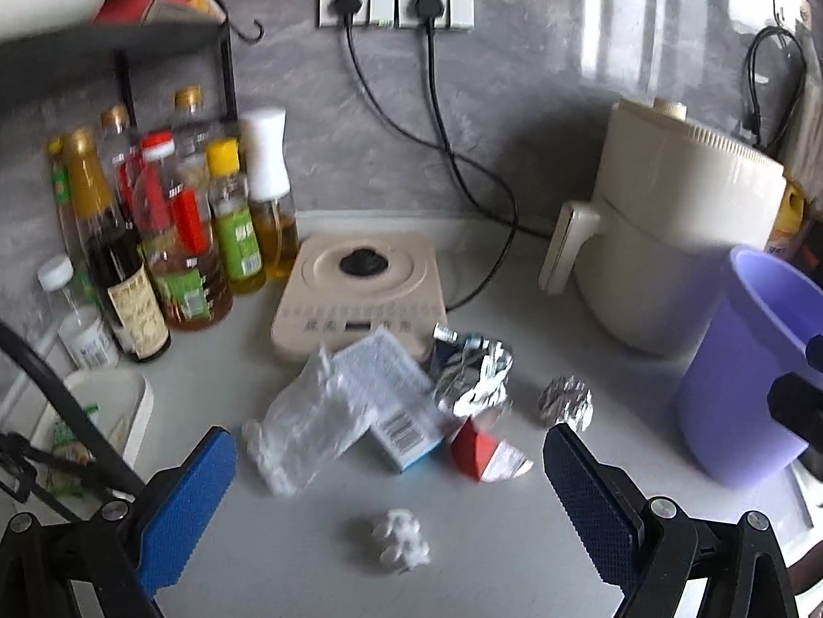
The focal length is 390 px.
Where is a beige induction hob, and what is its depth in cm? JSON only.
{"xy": [362, 289], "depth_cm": 41.4}
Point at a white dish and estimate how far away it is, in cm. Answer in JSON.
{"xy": [104, 414], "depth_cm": 28.2}
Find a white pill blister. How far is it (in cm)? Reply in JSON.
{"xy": [401, 537], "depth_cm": 23.2}
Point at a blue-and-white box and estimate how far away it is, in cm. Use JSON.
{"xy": [388, 402], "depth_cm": 28.8}
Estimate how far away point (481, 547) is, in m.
0.231
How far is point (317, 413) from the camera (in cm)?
27.4
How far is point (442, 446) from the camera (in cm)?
29.7
